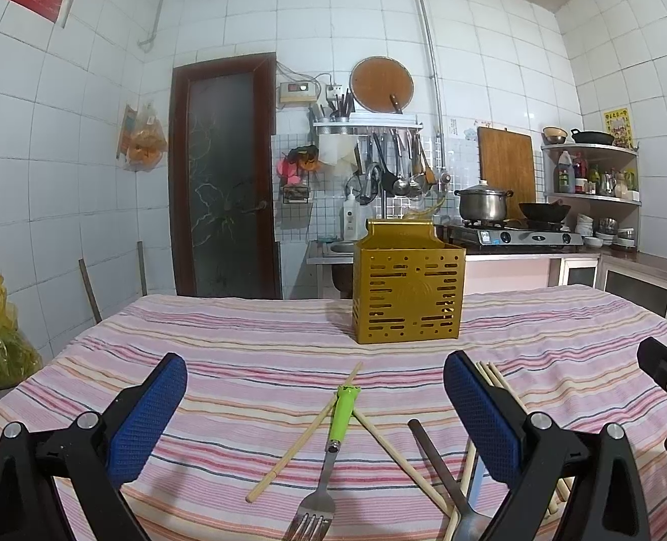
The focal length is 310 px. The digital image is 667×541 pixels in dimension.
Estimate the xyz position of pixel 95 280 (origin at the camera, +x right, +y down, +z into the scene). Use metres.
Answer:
(-1.175, 0.051, 1.218)

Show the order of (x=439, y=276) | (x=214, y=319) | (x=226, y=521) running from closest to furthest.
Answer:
(x=226, y=521), (x=439, y=276), (x=214, y=319)

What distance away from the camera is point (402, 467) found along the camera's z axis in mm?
193

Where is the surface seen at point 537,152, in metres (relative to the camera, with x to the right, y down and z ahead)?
(1.393, -0.784, 1.667)

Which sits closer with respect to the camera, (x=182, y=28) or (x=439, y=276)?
(x=439, y=276)

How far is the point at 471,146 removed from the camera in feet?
5.39

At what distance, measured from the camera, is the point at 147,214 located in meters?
1.64

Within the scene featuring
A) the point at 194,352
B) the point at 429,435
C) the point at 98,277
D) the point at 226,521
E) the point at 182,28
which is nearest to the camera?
the point at 226,521

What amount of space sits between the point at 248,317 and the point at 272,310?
5.2 centimetres

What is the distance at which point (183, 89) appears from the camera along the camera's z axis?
4.925ft

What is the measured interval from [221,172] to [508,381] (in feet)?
5.64

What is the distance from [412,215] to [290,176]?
691mm

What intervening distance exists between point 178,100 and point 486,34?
2097mm

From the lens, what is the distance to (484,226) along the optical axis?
1.32 metres

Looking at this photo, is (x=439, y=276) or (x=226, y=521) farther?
(x=439, y=276)

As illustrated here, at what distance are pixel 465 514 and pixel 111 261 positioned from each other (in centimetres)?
177.9

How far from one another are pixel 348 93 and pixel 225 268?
1232 millimetres

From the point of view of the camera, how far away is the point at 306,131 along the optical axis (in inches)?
62.40

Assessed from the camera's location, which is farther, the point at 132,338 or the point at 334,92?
the point at 334,92

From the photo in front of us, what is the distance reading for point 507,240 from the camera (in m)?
1.23

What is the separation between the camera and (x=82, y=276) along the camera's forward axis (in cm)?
111.3

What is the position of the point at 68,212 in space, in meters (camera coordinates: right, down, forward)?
(-1.182, -0.262, 1.011)

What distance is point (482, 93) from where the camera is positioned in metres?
1.58
